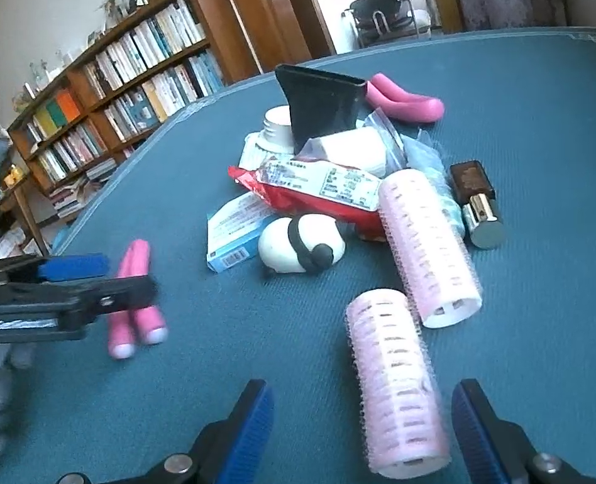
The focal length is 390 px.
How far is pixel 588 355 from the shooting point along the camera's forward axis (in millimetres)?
111

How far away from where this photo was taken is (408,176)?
6.89 inches

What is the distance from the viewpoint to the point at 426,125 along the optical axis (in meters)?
0.287

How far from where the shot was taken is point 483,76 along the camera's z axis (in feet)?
1.080

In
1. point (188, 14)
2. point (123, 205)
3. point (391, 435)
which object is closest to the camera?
point (391, 435)

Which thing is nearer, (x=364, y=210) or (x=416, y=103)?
(x=364, y=210)

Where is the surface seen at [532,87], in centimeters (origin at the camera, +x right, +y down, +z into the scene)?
(20.3, -14.8, 28.2)

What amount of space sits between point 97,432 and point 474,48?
1.727 ft

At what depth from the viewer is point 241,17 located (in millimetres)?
1389

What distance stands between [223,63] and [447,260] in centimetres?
145.4

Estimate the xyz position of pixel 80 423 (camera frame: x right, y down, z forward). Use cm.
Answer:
(-14.3, 10.7, 19.6)

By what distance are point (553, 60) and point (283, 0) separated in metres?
1.477

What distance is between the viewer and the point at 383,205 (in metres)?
0.176

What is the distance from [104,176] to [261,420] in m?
2.149

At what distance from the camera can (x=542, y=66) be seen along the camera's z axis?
30.8 centimetres

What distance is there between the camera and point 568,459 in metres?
0.088

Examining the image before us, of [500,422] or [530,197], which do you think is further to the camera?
[530,197]

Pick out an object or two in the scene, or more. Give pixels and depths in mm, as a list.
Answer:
- pale pink hair roller (398,381): 114 mm
